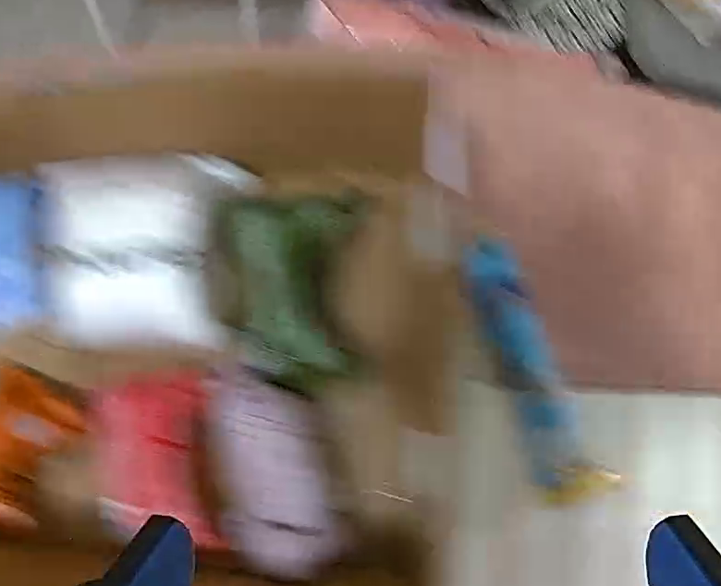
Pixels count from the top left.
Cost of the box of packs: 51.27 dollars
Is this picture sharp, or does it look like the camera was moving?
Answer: It's quite blurry, as if the camera was moving when it was taken.
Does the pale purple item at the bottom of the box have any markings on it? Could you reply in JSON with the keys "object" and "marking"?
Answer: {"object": "pale purple item", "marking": "dark, blurry line near its lower end"}
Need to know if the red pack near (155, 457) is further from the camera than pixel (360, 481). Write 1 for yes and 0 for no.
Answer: 0
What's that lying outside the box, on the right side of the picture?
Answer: It's a long, narrow blue item, like a tube-shaped pack, with a yellow end.
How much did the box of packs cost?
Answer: The box of packs cost 51.27 dollars.
